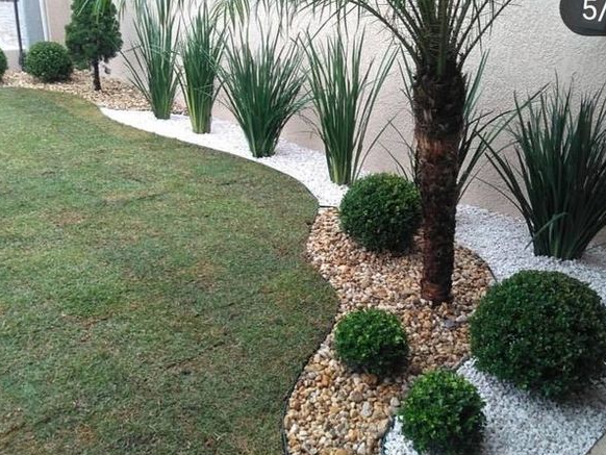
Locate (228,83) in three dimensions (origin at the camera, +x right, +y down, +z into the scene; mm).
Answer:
(-557, -1076, 4596)

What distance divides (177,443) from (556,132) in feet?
7.18

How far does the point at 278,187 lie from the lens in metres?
4.10

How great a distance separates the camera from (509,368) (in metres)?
2.02

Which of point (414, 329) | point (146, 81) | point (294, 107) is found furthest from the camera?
point (146, 81)

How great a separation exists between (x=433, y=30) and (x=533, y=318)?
1064 millimetres

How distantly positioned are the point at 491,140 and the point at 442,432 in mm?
1940

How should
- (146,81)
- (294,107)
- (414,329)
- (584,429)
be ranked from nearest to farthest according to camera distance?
(584,429) → (414,329) → (294,107) → (146,81)

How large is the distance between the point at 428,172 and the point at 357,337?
706mm

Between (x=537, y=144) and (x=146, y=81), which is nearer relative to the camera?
(x=537, y=144)

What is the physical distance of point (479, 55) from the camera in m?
3.59

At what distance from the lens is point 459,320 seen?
2.58 meters

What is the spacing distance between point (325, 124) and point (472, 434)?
8.30 feet

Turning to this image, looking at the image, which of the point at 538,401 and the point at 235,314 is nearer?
the point at 538,401

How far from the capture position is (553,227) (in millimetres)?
3014

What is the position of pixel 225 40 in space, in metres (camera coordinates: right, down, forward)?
(-0.60, -1.44, 4.73)

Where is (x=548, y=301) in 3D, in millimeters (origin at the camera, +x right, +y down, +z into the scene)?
(814, 245, 2007)

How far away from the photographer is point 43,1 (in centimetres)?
794

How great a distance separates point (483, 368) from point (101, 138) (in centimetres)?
388

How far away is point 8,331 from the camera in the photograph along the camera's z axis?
2.41 m

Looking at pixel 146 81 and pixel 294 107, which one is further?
pixel 146 81

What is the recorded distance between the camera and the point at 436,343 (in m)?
2.44

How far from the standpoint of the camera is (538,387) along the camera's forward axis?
2036 mm
